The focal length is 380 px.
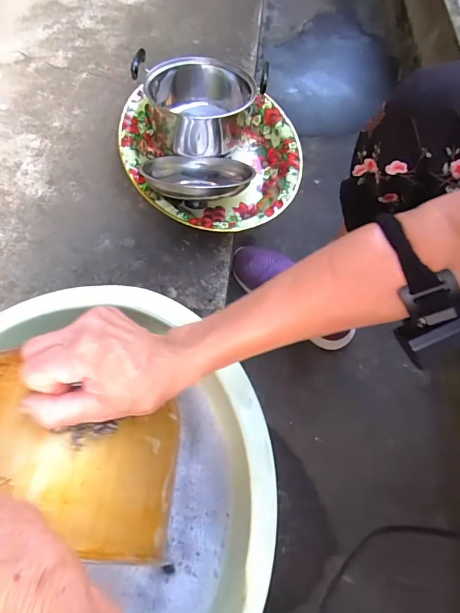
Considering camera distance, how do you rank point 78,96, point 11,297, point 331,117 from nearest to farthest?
point 11,297
point 78,96
point 331,117

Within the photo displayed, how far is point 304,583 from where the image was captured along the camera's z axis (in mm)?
594

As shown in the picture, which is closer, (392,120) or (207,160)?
(392,120)

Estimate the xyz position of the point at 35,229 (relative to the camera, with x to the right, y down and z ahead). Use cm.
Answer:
(-32.3, -13.2, 60.3)

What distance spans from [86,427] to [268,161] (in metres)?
0.563

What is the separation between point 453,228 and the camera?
0.253 m

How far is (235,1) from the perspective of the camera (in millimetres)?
894

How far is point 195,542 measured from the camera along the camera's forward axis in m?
0.399

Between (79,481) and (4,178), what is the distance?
22.59 inches

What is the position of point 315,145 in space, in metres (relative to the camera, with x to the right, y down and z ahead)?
(0.210, -0.403, 0.904)

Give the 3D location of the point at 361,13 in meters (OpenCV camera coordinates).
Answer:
(0.424, -0.940, 1.103)

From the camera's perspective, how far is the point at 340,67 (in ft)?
3.327

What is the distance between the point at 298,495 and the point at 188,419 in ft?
0.921

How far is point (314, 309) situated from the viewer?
0.290m

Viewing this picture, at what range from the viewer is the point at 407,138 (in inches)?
12.40

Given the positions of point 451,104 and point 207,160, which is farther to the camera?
point 207,160

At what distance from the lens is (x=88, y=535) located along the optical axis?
28.8 cm

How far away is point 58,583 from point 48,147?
2.215ft

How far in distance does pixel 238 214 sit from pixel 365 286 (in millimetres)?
400

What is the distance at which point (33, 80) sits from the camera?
72.6cm

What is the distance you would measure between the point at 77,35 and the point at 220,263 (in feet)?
2.250

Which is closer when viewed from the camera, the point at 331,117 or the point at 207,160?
the point at 207,160

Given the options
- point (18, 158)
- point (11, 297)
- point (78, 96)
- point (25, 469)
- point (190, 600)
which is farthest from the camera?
point (78, 96)
